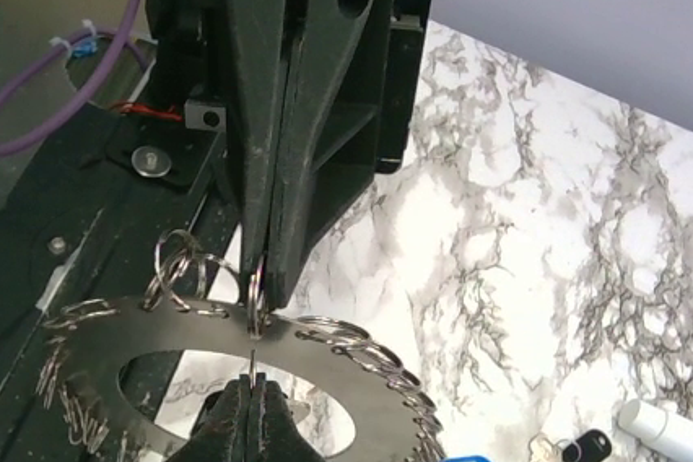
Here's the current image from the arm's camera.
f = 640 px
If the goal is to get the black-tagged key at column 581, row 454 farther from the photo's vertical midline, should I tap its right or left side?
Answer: left
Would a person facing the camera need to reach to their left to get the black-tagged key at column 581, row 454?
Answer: yes
